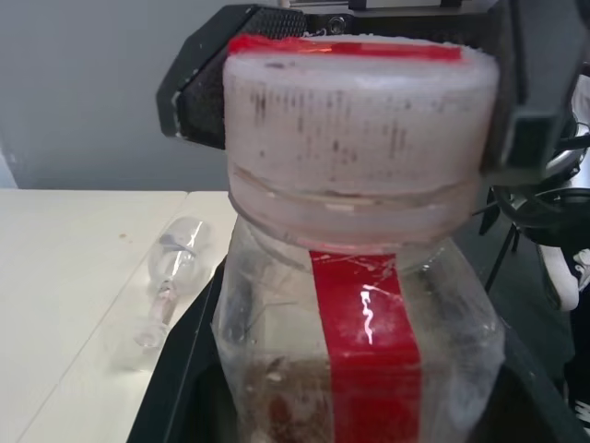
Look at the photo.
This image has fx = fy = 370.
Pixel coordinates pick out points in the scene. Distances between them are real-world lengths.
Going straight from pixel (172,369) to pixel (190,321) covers 1.0 cm.
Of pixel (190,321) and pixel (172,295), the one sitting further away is pixel (172,295).
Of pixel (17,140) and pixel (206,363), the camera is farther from pixel (17,140).
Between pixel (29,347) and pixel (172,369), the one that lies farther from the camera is pixel (29,347).
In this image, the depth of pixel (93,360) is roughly 33.4 cm.
